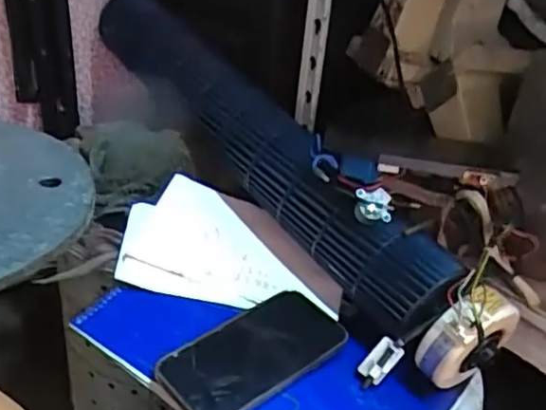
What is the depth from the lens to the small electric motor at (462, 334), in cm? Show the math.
Opposite edges: (425, 375), (506, 298)
Actual span parallel to the image plane ≈ 9.2 cm
Span in pixels = √((506 − 425)² + (375 − 298)²) = 112 px
Focal length ≈ 630 px
Depth = focal length × actual span ÷ span in pixels = 630 × 9.2 ÷ 112 = 51.8 cm
